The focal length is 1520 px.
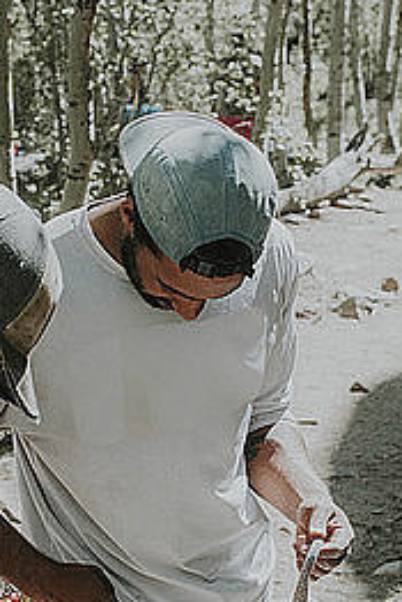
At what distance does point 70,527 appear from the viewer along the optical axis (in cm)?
289

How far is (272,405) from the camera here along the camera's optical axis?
10.3ft

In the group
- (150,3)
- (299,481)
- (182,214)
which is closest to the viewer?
(182,214)

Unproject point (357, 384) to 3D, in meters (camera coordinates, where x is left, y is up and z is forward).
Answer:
(-0.99, -0.53, 9.61)

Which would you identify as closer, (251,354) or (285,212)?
(251,354)

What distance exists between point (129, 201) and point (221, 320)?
0.92ft

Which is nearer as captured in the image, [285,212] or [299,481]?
[299,481]

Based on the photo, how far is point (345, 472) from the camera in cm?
815

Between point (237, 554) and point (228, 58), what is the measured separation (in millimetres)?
14654

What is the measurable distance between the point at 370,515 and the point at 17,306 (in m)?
5.46

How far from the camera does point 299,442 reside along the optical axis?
3.19 meters

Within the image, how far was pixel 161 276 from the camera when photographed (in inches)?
106

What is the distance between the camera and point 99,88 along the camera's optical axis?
557 inches

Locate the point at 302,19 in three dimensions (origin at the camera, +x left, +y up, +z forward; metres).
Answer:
(-1.55, 4.28, 23.74)

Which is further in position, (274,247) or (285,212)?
(285,212)

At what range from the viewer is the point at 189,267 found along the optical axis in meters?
2.64

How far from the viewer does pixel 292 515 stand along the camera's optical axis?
10.1 feet

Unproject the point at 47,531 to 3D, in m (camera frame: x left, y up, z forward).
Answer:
(0.30, -0.45, 2.92)

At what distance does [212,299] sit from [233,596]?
0.58m

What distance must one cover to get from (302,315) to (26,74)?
15.1 feet

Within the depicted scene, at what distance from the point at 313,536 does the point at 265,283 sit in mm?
502

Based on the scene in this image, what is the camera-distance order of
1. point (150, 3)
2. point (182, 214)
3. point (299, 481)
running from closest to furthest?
point (182, 214) → point (299, 481) → point (150, 3)

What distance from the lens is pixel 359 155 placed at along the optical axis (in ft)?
60.1
